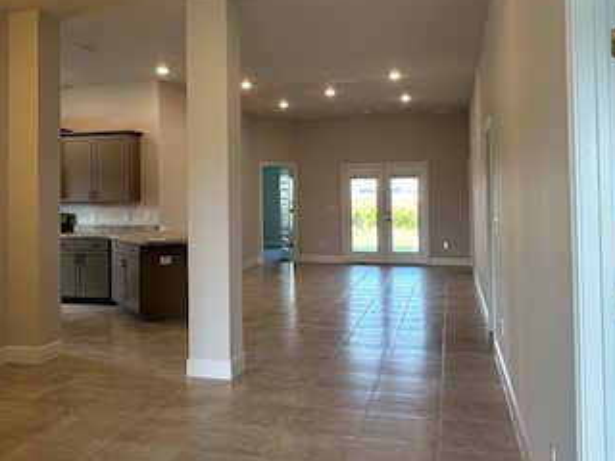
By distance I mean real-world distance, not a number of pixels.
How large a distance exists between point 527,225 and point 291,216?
1026 centimetres

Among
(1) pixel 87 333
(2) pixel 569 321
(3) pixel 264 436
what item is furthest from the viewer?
(1) pixel 87 333

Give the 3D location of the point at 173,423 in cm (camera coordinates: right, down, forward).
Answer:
(-81, 114, 379)

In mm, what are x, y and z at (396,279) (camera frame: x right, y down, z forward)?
(1387, 751, 10395)

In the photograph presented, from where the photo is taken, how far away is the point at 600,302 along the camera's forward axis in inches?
70.6

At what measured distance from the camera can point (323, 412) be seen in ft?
13.3

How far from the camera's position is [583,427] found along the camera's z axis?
6.02ft

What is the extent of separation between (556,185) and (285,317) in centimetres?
526

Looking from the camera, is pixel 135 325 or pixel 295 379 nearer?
pixel 295 379

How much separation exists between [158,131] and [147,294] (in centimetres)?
244

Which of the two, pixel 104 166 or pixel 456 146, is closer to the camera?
pixel 104 166

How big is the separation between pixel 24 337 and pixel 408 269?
787 centimetres

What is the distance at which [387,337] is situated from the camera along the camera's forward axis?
6.25 m

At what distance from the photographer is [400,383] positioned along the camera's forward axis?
4720mm

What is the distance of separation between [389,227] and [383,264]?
744 millimetres

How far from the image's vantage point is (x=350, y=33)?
588cm

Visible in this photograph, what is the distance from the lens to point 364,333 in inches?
252

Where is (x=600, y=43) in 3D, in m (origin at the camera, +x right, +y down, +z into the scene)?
(0.79, -0.52, 1.77)

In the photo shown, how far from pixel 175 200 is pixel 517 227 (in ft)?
19.4

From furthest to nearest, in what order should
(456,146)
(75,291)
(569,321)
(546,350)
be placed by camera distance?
(456,146)
(75,291)
(546,350)
(569,321)

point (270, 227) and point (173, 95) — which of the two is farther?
point (270, 227)

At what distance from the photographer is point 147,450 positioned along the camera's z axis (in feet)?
11.1

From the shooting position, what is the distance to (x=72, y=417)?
3.86 metres
